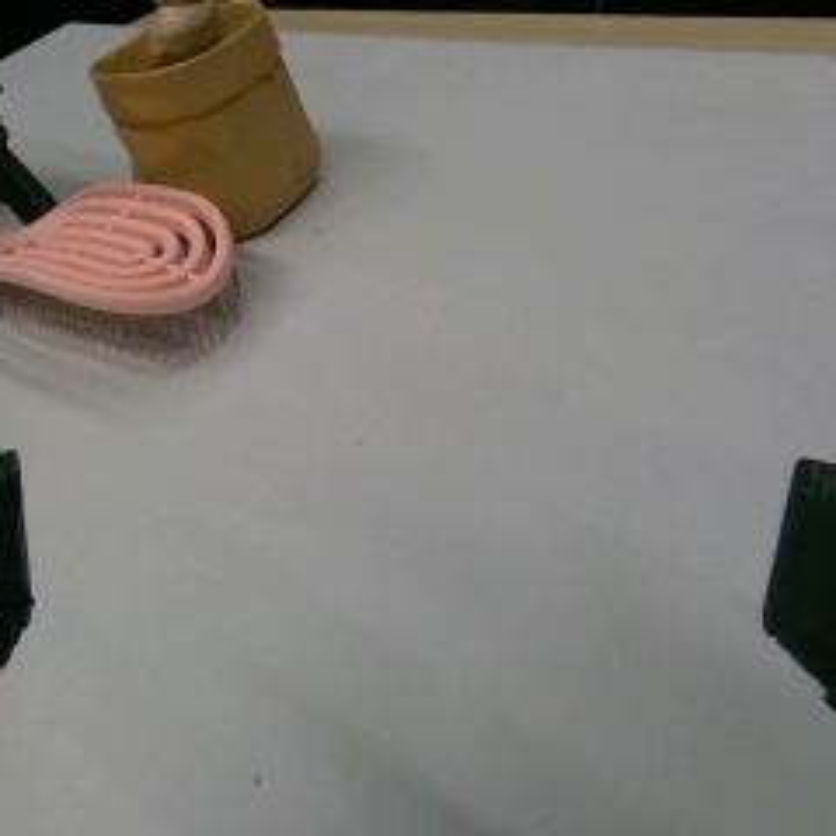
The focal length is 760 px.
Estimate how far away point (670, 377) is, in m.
0.220
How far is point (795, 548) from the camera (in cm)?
8.3
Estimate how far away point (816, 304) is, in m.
0.226
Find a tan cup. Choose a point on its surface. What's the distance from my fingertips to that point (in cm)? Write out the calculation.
Where the fingertips would meet: at (379, 462), depth ~ 11.2 cm
Tan cup: at (210, 120), depth ~ 29.1 cm
Ahead = object depth - fingertip depth = 29.1 - 11.2 = 17.9 cm
Right of the fingertips ~ -5.1 cm
Down from the fingertips ~ -12.1 cm
Total distance = sqrt(ahead**2 + right**2 + down**2) = sqrt(17.9**2 + (-5.1)**2 + (-12.1)**2) = 22.2 cm
